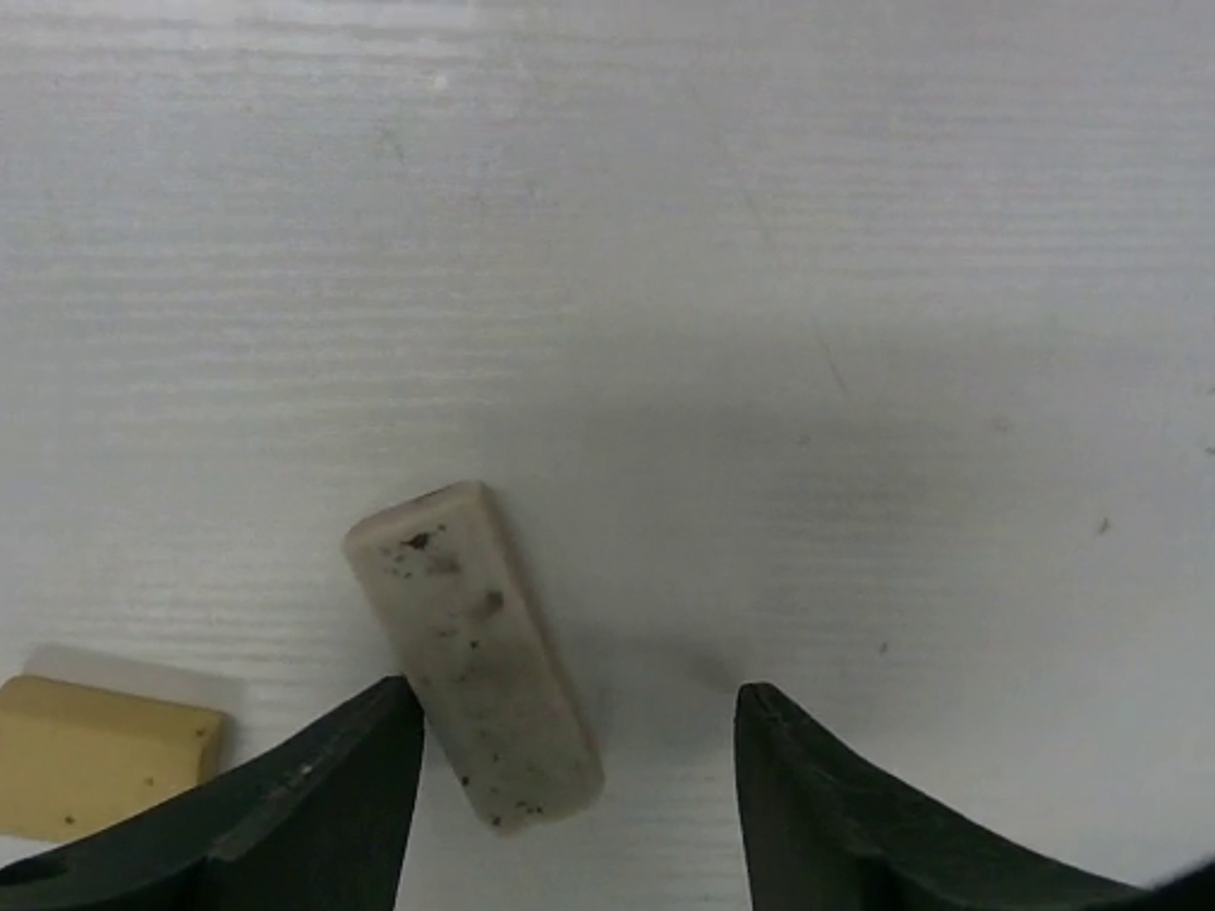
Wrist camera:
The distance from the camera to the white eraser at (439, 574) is 13.3 centimeters.
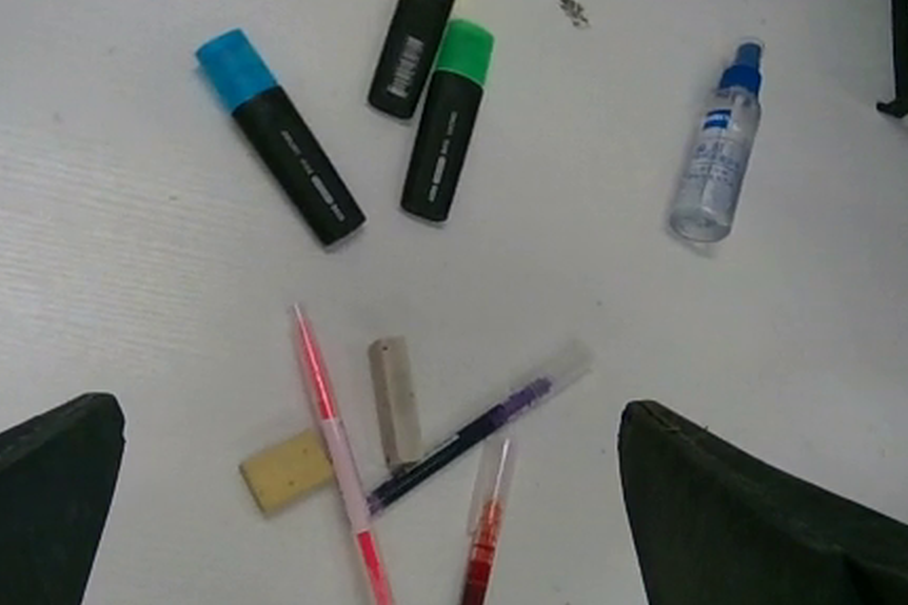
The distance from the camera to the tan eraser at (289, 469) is 33.3 centimeters.
